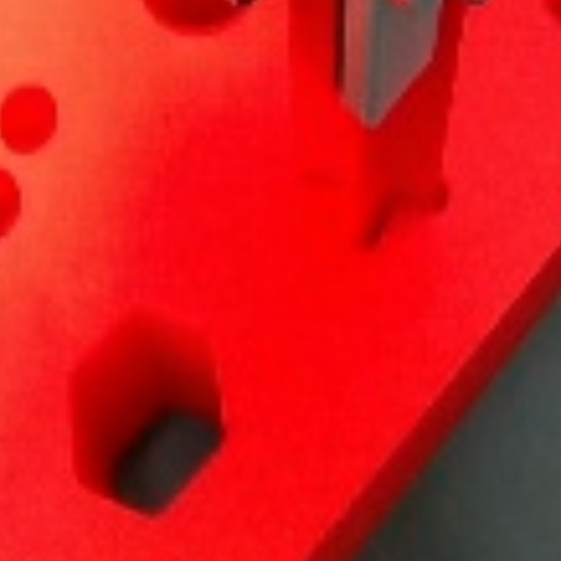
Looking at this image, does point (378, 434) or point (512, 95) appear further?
point (512, 95)

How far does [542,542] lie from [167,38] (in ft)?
0.451

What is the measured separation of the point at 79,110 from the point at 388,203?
7.9cm

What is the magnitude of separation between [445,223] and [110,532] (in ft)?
0.294

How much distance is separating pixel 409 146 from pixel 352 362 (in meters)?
0.037

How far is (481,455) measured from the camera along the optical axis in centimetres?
21.8

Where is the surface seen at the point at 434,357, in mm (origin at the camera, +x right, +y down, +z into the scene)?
(33, 12, 176)

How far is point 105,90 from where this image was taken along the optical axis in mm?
202

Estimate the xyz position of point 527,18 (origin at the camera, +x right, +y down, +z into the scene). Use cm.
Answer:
(6.5, -5.2, 20.7)

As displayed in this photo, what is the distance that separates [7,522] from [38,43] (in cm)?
9.3

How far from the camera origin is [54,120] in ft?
0.672

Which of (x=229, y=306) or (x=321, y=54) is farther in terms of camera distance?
(x=229, y=306)

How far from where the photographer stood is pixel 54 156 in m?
0.195

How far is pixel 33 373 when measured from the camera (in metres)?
0.176

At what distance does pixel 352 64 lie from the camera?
0.433ft

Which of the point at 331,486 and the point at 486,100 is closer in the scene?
the point at 331,486

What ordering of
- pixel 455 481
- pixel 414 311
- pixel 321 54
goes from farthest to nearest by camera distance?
pixel 455 481
pixel 414 311
pixel 321 54

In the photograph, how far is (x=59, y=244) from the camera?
0.187 meters

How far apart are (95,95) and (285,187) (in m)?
0.053

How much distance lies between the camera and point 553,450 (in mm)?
218

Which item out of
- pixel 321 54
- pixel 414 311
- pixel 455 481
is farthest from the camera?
pixel 455 481

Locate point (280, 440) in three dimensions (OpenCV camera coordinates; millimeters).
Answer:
(0, 25, 171)

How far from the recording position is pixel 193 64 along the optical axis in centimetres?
20.4
